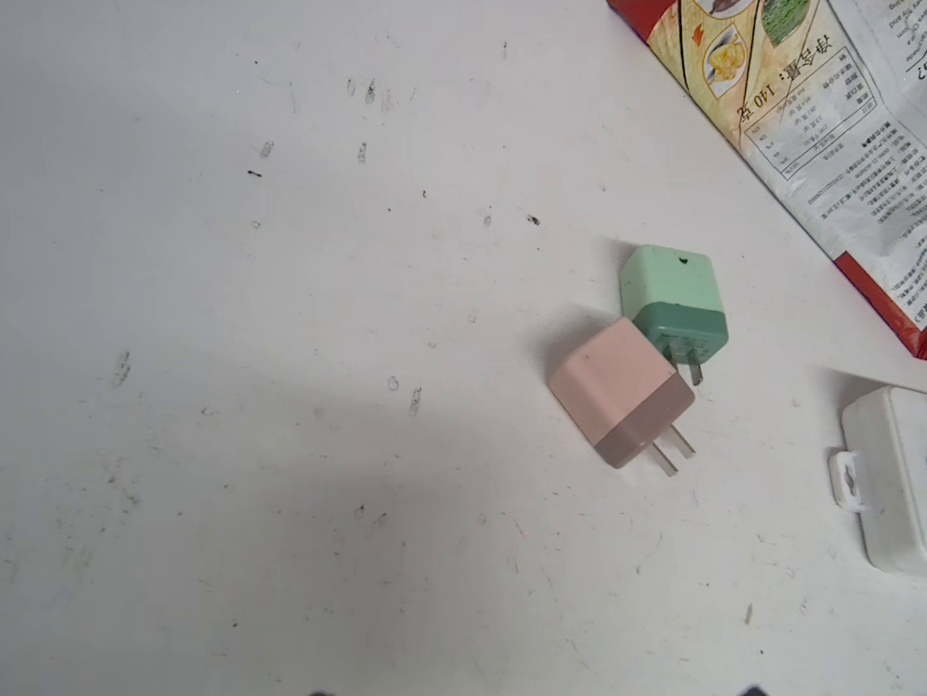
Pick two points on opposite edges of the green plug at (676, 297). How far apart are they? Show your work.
Real size: about 5.6 cm
Opposite edges: (633, 254), (724, 345)
Apparent size = sqrt((724 - 633)^2 + (345 - 254)^2) = 129 px
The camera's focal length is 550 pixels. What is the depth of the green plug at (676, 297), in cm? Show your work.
Distance = focal length * real size / apparent size = 550 * 5.6 / 129 = 23.9 cm
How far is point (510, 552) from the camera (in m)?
0.205
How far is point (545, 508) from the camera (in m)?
0.216
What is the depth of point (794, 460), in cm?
26.4
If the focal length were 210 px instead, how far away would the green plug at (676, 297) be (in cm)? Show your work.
Distance = focal length * real size / apparent size = 210 * 5.6 / 129 = 9.1 cm
